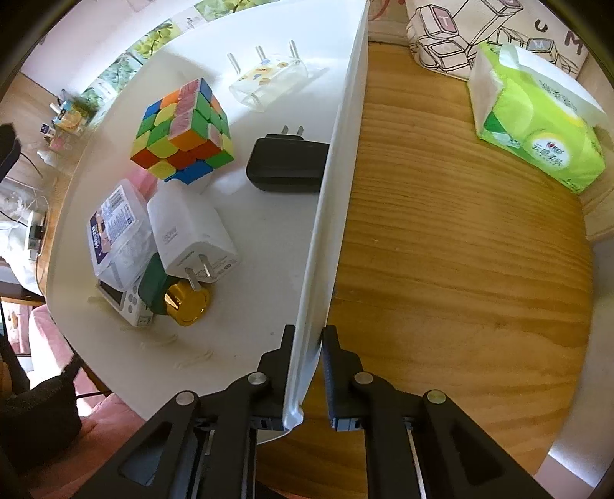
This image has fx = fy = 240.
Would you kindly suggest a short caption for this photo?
Gripper at the edge of a white container
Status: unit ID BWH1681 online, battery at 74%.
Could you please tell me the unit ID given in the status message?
The unit ID is BWH1681.
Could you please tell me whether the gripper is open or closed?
Nearly closed, around the container's rim
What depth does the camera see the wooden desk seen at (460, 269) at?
Roughly 0.143 m
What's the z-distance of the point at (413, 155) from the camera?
Roughly 0.156 m
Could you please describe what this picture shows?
A black gripper is at the rim of a white container holding a colourful puzzle cube, plug adapters and other small items, on a wooden surface with a green pack of tissues nearby.
